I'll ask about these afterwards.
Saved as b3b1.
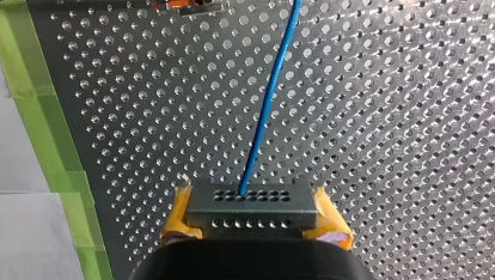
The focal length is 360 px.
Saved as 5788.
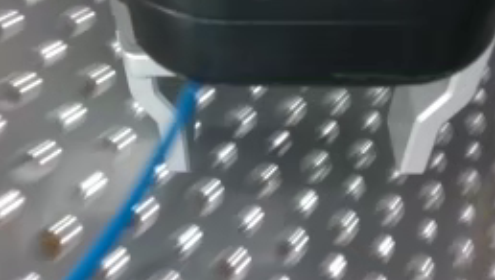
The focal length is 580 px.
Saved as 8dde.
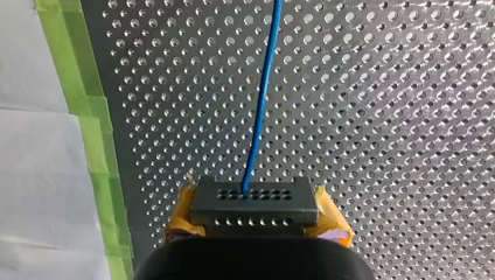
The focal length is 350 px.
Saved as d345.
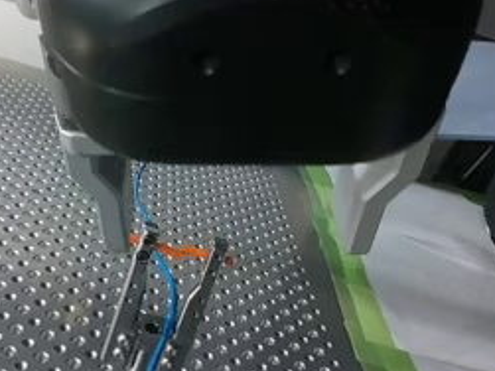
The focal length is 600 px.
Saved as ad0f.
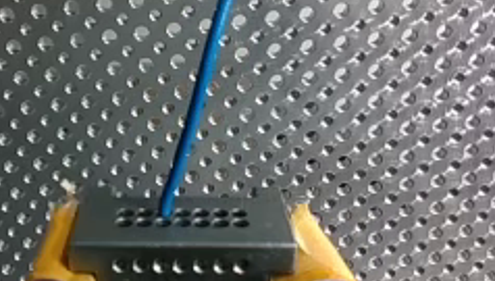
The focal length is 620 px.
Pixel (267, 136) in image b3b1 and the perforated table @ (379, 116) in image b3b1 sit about 12.3 centimetres from each other.
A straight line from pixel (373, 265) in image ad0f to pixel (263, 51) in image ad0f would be 17.7 centimetres long.
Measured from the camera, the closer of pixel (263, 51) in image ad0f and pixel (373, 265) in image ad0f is pixel (263, 51) in image ad0f.
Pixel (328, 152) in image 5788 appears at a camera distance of 18.7 centimetres.
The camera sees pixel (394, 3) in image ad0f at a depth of 38.3 centimetres.
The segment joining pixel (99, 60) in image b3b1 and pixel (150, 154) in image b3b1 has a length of 11.5 centimetres.
